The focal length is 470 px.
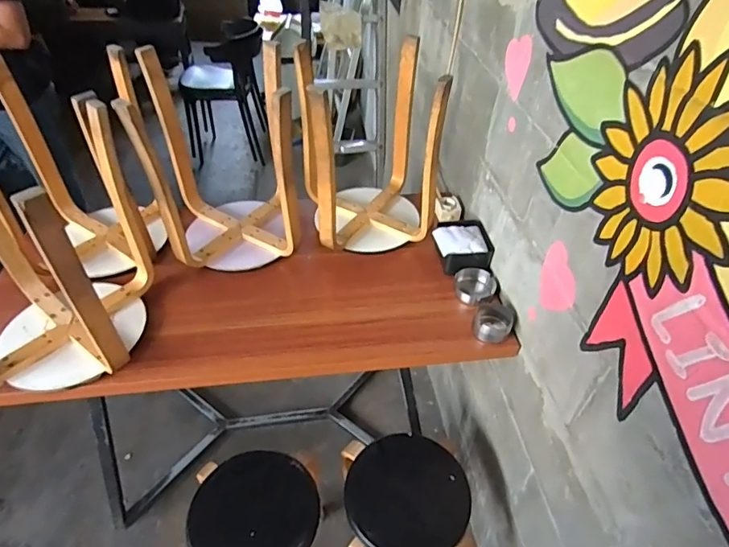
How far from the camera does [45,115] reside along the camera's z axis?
1.90m

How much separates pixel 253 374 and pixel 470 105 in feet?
2.96

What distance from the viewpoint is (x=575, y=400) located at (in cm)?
83.3

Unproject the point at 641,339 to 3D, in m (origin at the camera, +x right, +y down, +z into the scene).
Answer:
(0.387, 0.092, 0.660)

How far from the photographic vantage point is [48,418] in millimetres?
1623

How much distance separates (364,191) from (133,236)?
667mm

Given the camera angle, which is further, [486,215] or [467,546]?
[467,546]

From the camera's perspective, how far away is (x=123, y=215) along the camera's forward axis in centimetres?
101.2

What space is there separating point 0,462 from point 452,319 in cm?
154.3

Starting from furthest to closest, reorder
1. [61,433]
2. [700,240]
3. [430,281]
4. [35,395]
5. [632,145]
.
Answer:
[61,433]
[430,281]
[35,395]
[632,145]
[700,240]

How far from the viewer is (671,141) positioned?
59.6 centimetres

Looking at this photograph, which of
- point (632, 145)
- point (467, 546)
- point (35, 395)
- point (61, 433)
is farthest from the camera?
point (61, 433)

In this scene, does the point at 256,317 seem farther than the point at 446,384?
No

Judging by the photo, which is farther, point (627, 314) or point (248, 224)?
point (248, 224)

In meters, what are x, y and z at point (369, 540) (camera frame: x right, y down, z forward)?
(0.011, 0.576, 1.020)

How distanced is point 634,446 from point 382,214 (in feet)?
2.73

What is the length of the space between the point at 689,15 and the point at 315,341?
81.7 centimetres

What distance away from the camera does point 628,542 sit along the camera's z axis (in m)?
0.71

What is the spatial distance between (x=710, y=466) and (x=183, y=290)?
3.365 ft

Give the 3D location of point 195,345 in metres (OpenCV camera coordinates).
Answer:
(-0.360, 0.154, 1.010)

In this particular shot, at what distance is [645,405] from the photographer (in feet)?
2.17

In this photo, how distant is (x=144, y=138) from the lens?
93.8 centimetres

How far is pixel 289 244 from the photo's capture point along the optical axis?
1158 millimetres
